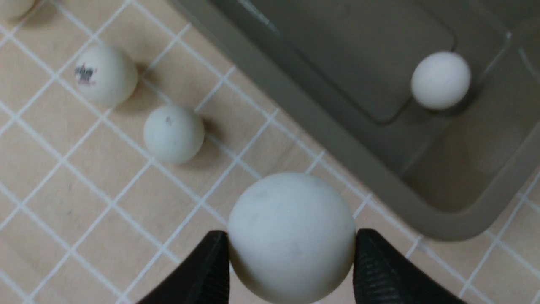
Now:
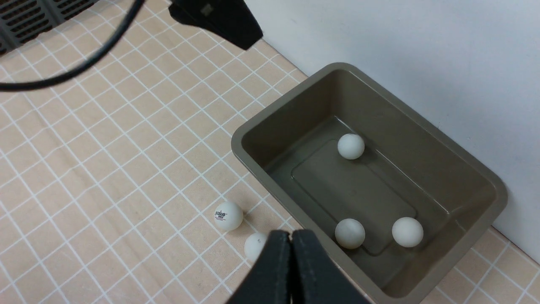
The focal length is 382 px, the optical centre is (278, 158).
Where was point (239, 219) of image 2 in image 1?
[130, 82]
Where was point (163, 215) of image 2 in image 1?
out of view
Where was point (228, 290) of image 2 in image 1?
[126, 217]
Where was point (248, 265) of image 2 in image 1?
[159, 168]
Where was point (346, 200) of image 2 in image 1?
[329, 32]
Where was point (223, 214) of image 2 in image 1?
[90, 72]
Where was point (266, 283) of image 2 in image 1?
on the gripper
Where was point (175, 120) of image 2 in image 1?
out of view
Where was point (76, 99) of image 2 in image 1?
out of view
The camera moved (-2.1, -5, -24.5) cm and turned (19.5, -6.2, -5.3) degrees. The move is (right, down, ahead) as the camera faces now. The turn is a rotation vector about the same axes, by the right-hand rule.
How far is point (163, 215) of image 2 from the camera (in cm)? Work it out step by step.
Same point in image 1: out of view, so can't triangulate
Depth by eye ≈ 55.1 cm
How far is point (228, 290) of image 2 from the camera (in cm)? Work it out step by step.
Same point in image 1: (126, 217)
Lens distortion: small
Without the rotation = (126, 217) rotated by (-19.5, 6.2, 5.3) degrees = (147, 343)
Shift in x = 147 - 228 = -81 px
Pixels from centre = 147 - 278 = -131 px
Depth = (focal length · move right - pixels from centre · move ahead) / shift = (382 · (-2.1) - (-131) · (-24.5)) / (-81) = (-802.2 - 3209.5) / (-81) = -4011.7 / (-81) = 49.5 cm
